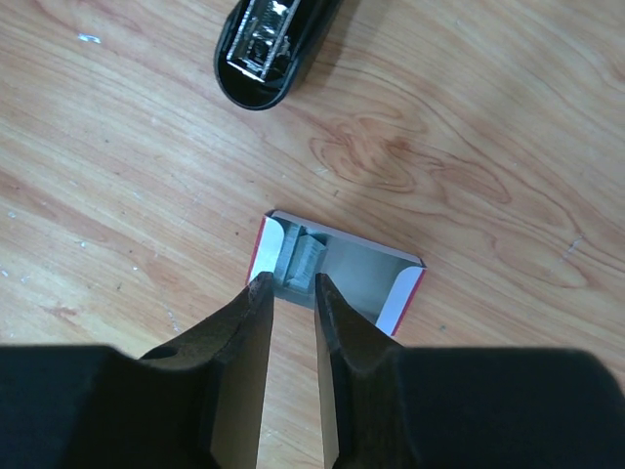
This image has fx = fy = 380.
Please report the distance between the lens and the point at (x=612, y=332).
16.6 centimetres
Please report the distance between the lens and the point at (x=459, y=127).
14.3 centimetres
Please report the distance between the lens and the point at (x=245, y=284).
18.7 centimetres
Please report the distance between the lens and the point at (x=108, y=218).
18.5 centimetres
